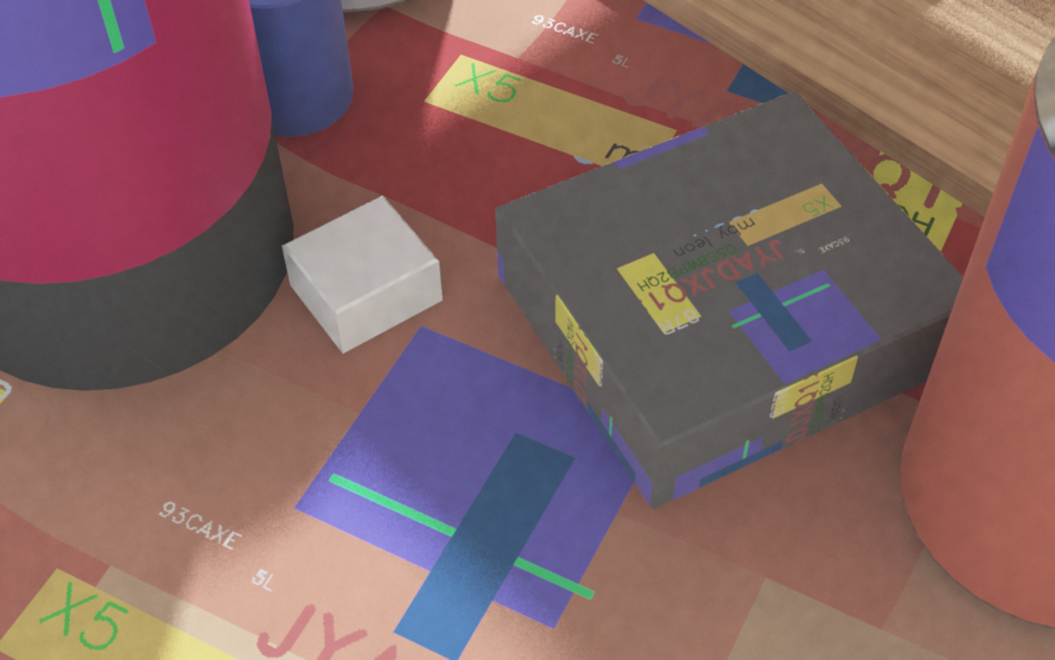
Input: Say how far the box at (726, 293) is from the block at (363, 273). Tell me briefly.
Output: Looks like 8.5 centimeters.
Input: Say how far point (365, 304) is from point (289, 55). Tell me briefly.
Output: Looks like 7.4 centimeters.
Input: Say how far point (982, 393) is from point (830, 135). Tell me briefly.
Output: Looks like 10.5 centimeters.
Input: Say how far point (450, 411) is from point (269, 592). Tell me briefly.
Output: Looks like 5.9 centimeters.
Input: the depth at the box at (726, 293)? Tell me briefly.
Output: Roughly 33.1 centimeters.
